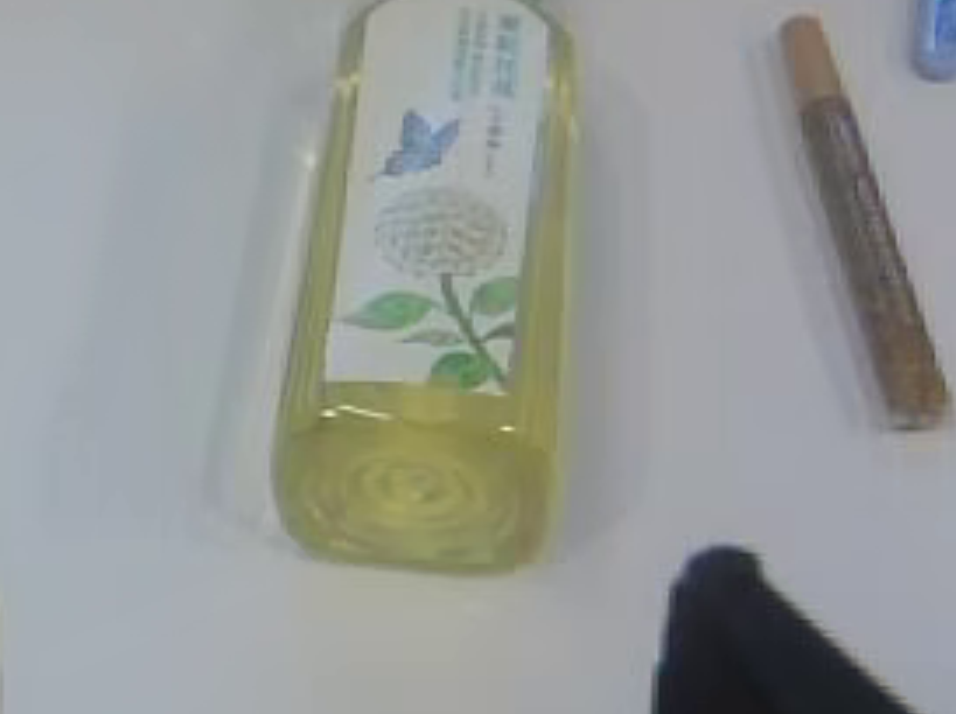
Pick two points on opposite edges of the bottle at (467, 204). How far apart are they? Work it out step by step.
Physical size ≈ 5.7 cm
Edge pixels: (315, 195), (570, 211)
Apparent size = sqrt((570 - 315)^2 + (211 - 195)^2) = 256 px
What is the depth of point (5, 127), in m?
0.468
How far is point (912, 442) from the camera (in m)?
0.405
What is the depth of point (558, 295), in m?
0.373
